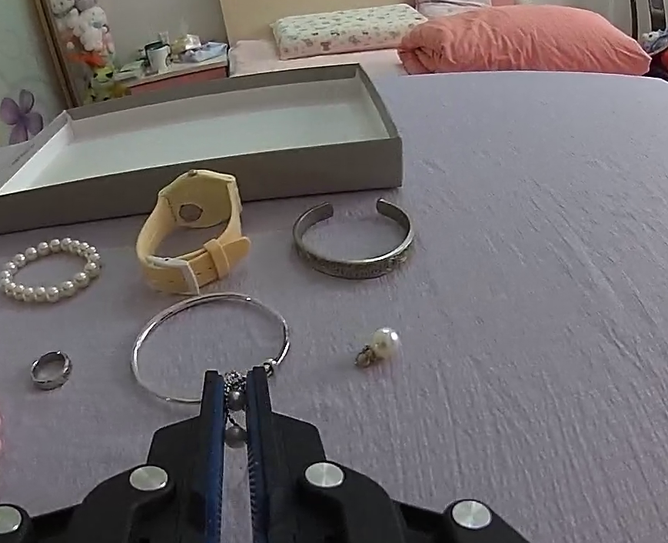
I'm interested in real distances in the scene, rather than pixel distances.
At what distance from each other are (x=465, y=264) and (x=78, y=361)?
0.201 meters

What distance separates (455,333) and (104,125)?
0.423 m

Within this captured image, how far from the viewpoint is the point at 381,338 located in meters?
0.194

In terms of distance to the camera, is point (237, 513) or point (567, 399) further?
point (567, 399)

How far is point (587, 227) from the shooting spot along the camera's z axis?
0.262 meters

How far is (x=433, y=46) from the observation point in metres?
1.184

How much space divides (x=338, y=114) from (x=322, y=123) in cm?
2.4

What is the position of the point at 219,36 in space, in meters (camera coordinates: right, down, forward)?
(-0.518, -1.155, 2.074)

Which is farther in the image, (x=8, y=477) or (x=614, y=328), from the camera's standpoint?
(x=614, y=328)

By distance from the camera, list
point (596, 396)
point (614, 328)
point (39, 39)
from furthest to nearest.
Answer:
1. point (39, 39)
2. point (614, 328)
3. point (596, 396)

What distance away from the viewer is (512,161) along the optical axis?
0.331 metres

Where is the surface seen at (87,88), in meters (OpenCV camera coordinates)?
(-1.163, -0.902, 1.952)

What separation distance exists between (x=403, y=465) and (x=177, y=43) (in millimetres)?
2240

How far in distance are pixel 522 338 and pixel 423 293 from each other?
0.054 m

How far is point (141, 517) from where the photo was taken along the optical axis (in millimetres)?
66

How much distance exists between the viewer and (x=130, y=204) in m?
0.296

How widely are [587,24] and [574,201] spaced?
1.220 metres

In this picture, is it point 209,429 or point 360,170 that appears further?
point 360,170

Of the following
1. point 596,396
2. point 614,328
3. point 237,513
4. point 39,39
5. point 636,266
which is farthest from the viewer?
point 39,39

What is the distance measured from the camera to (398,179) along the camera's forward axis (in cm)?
30.1

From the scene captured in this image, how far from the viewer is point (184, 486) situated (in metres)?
0.077

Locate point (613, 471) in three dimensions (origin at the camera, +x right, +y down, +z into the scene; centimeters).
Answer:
(10.9, 7.3, 14.5)

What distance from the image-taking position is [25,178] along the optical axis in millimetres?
364
